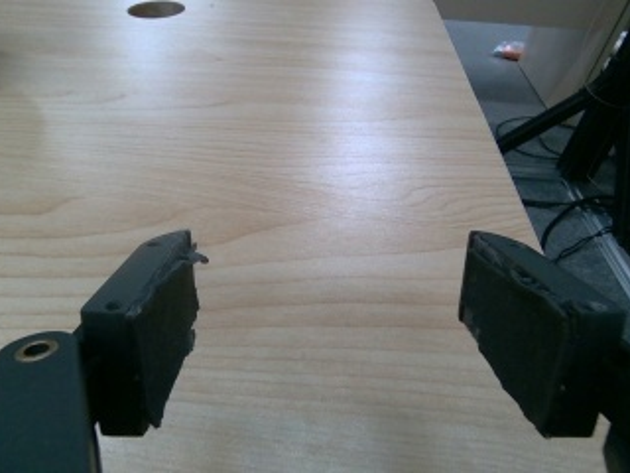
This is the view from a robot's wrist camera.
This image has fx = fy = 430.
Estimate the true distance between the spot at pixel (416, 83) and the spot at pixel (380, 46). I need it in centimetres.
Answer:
about 6.5 cm
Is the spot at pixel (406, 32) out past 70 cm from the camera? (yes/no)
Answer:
no
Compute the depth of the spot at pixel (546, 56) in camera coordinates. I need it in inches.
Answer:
about 72.5 in
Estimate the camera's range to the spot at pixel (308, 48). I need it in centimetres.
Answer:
about 31.6 cm
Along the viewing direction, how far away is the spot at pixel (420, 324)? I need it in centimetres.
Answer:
about 14.6 cm
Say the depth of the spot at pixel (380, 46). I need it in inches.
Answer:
about 12.6 in
